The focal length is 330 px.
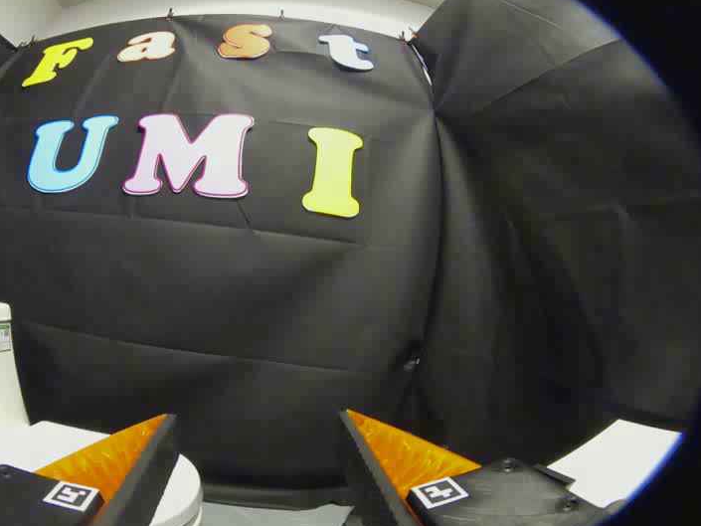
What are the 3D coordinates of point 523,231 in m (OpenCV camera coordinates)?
(0.472, -0.100, 0.783)

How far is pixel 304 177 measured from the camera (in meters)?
0.908

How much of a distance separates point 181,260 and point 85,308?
32.8 cm

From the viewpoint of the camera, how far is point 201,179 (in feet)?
2.671

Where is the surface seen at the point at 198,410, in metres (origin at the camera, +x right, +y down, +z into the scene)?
(-0.388, 0.461, 0.725)

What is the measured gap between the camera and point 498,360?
0.817 meters

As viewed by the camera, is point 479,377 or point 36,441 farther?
point 479,377

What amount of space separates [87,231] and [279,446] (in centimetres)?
91.2

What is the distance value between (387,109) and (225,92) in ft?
1.821

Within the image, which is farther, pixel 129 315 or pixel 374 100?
pixel 374 100

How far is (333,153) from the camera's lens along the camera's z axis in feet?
3.115

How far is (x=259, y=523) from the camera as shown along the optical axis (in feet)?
1.873

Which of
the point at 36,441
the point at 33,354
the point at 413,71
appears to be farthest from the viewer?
the point at 413,71

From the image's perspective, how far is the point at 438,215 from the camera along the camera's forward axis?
3.376 feet

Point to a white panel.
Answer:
(620, 462)

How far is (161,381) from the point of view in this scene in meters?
0.702

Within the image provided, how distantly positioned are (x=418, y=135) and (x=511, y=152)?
37.2cm

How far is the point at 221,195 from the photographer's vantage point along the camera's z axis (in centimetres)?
82.4
